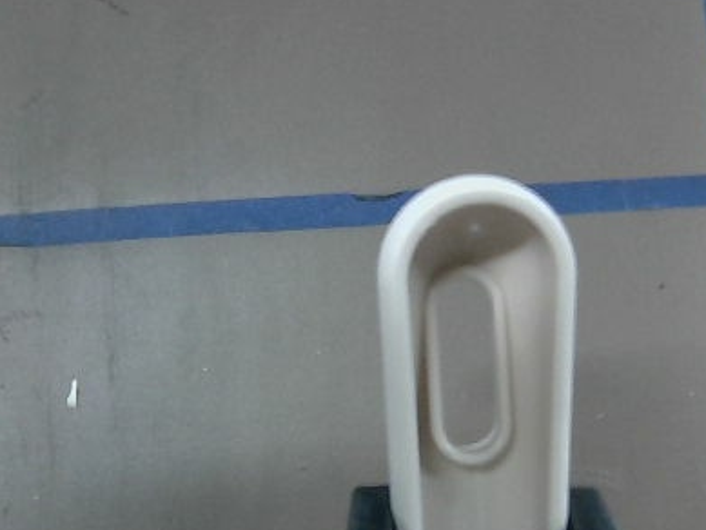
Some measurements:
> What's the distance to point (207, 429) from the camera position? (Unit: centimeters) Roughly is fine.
24 cm from the camera.
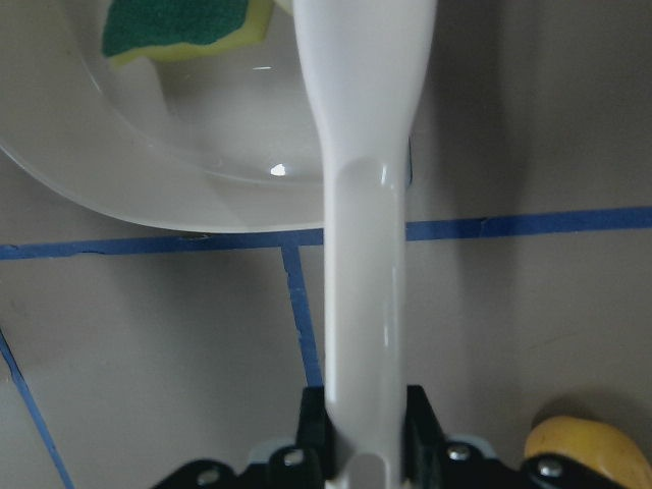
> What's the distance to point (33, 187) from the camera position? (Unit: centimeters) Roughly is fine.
28 cm from the camera.
